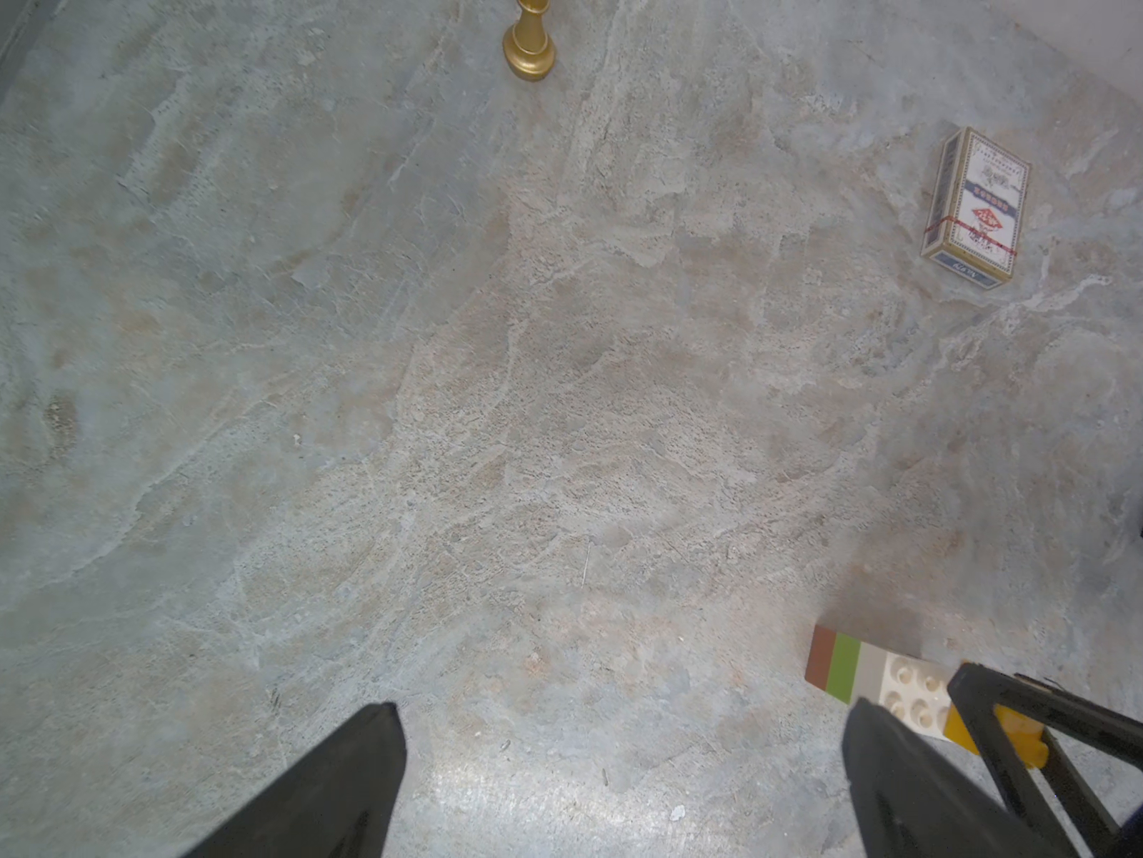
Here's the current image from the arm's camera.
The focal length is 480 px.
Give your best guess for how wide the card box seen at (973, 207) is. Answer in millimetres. 63 mm
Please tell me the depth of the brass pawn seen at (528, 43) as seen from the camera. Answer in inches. 10.2 in
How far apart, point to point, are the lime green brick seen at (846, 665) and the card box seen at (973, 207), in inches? 11.3 in
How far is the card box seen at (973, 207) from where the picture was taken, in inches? 12.4 in
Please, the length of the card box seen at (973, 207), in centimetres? 9.0 cm
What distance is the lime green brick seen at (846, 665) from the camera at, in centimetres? 25.0 cm
